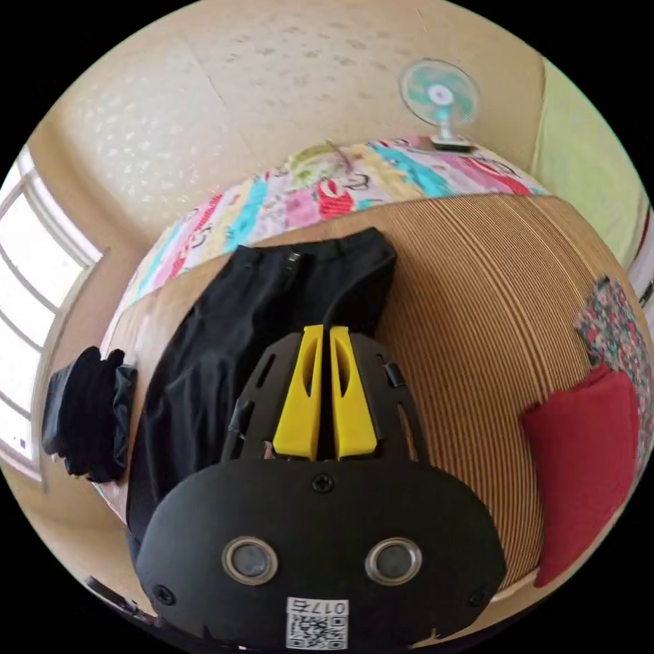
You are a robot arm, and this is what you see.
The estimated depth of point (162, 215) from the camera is 97 cm.
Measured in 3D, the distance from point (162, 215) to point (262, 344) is 150 cm.
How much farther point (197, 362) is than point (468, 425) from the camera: 13 cm.
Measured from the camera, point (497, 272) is 25 cm away.
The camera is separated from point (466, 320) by 24 cm.
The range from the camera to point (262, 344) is 28 cm.
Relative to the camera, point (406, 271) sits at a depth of 30 cm.
